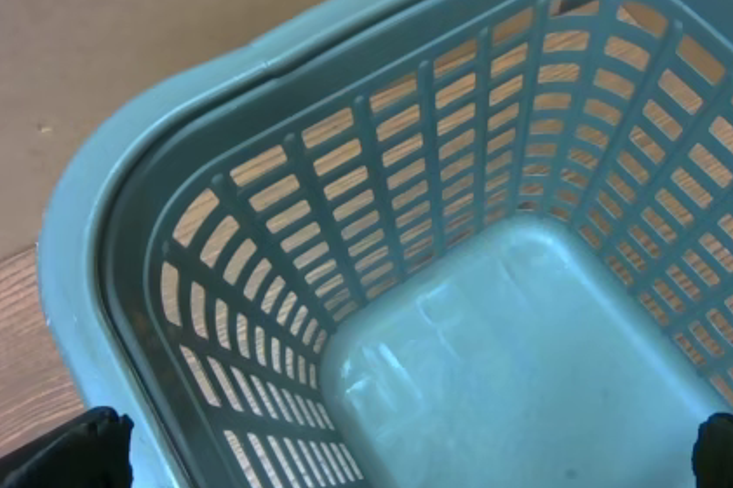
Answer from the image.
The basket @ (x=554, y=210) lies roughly 37 centimetres from the fingertips.
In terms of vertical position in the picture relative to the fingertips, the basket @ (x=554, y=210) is further up.
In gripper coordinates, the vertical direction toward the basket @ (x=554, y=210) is down.
